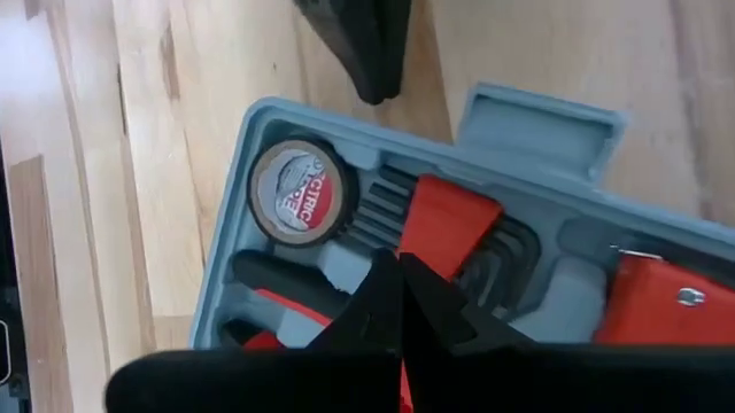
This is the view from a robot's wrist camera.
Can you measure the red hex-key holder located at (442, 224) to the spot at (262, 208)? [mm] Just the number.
69
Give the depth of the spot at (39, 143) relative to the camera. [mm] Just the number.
246
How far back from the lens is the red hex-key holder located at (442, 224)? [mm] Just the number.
120
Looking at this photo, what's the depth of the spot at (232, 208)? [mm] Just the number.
156
